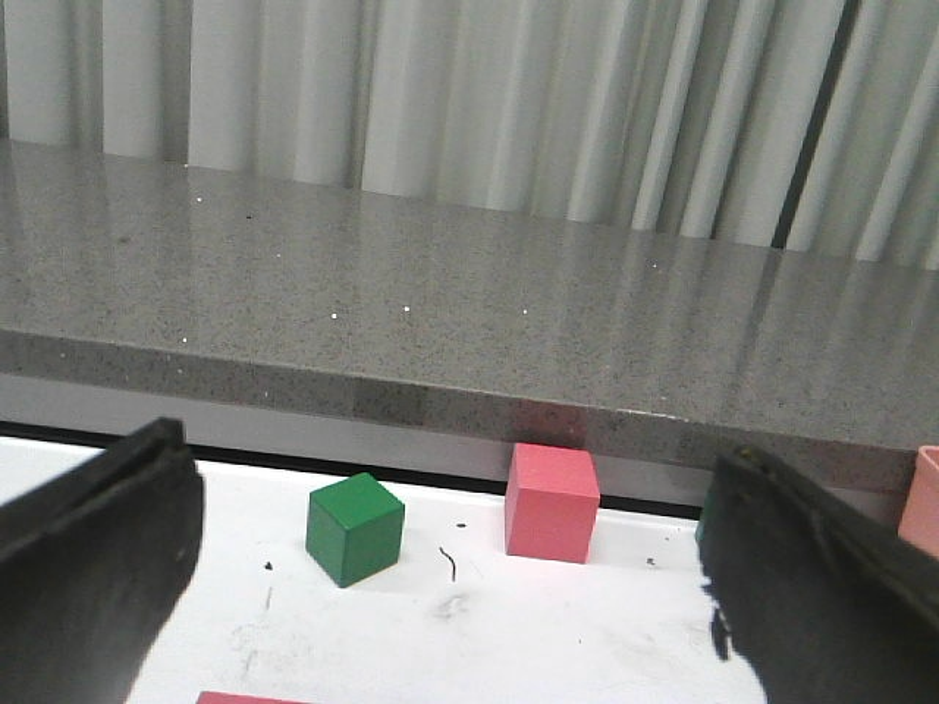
I'd like to know the width of the green cube at 357,517. Give it in centimetres.
About 7.6 centimeters.
i need the depth for the pink cube at 552,495
Give it in centimetres.
I'd say 51.0 centimeters.
Please tell me the depth of the green cube at 357,517 as seen from the camera. Give it in centimetres.
I'd say 47.4 centimeters.
